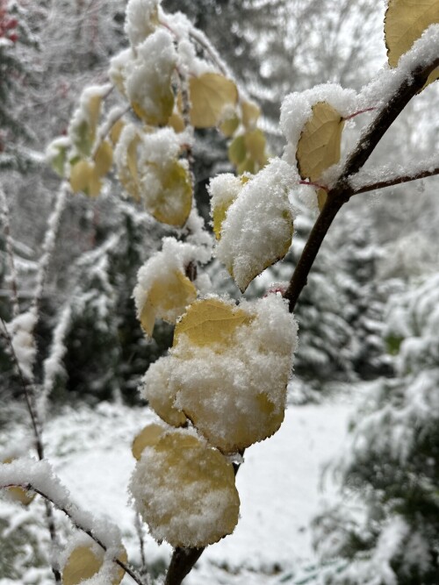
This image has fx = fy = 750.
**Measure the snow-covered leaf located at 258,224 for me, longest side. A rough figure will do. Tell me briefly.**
0.06m or so.

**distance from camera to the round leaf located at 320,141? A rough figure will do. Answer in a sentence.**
I'd estimate 0.38m.

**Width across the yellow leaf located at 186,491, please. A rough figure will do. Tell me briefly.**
Close to 0.06m.

